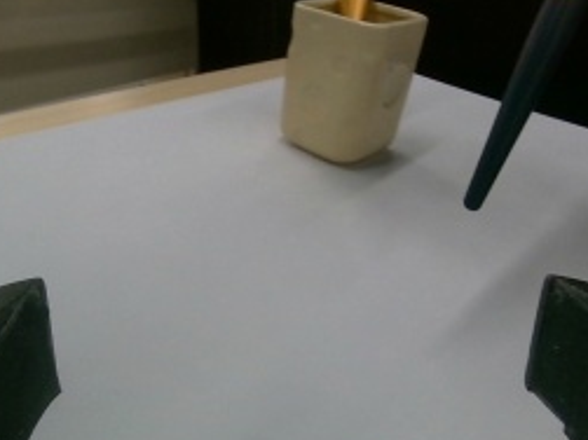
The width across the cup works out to 9.8 cm.
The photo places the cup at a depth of 36.6 cm.
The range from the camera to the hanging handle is 22.1 cm.
